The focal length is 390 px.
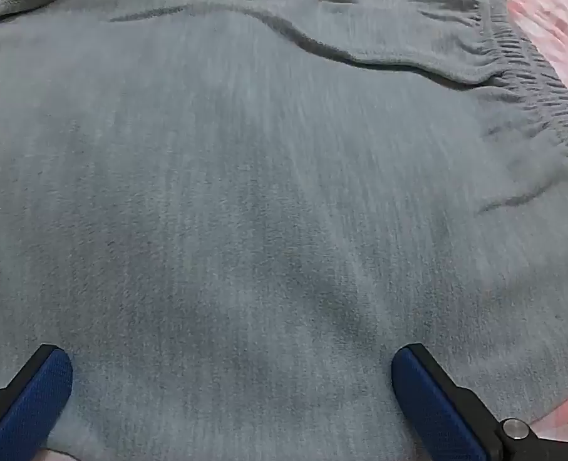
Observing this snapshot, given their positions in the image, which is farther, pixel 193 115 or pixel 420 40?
pixel 420 40

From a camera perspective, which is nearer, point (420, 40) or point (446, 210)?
point (446, 210)

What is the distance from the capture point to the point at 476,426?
0.222 feet

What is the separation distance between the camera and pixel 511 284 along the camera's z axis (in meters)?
0.110

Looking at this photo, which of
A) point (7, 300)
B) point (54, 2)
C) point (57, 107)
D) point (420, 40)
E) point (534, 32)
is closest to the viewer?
point (7, 300)

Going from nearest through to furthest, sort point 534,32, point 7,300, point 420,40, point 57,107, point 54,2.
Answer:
1. point 7,300
2. point 57,107
3. point 54,2
4. point 420,40
5. point 534,32

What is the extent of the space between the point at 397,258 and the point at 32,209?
0.107 m

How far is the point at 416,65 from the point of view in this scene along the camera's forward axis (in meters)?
0.176

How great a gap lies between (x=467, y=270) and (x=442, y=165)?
43 millimetres

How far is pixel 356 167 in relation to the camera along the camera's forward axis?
0.123 metres

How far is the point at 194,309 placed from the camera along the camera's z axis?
0.302 ft

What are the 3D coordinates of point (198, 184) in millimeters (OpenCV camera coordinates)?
(-23, -13, 103)

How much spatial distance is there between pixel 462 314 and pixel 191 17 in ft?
0.489

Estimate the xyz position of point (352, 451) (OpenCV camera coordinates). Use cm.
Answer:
(1.9, 5.6, 8.5)

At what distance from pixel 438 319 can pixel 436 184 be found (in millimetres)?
48

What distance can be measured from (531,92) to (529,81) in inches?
0.49

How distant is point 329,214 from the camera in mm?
109

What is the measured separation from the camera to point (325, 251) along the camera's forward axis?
10.1 centimetres

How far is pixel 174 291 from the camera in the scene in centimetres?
9.3

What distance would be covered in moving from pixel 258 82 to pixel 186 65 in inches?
1.02

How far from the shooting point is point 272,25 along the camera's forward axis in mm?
155

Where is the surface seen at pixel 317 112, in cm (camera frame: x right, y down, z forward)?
(1.3, -4.1, 13.2)

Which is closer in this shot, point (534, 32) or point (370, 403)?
point (370, 403)
